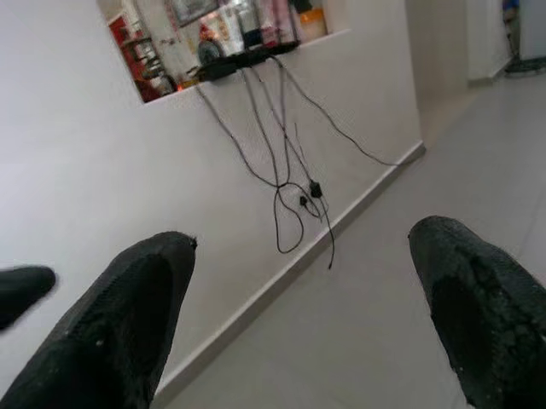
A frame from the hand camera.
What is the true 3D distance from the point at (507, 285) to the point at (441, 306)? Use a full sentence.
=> The point at (507, 285) and the point at (441, 306) sit about 2.0 centimeters from each other.
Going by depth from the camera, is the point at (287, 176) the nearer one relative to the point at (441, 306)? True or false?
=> False
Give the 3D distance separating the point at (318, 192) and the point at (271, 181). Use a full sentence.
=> Measured in 3D, the distance from the point at (318, 192) to the point at (271, 181) is 23.4 centimeters.
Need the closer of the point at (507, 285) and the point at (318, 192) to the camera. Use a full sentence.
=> In the depth comparison of the point at (507, 285) and the point at (318, 192), the closer one is the point at (507, 285).
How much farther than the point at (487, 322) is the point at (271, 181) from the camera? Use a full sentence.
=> The distance from the camera to the point at (271, 181) minus the distance to the point at (487, 322) comes out to 112.1 centimeters.
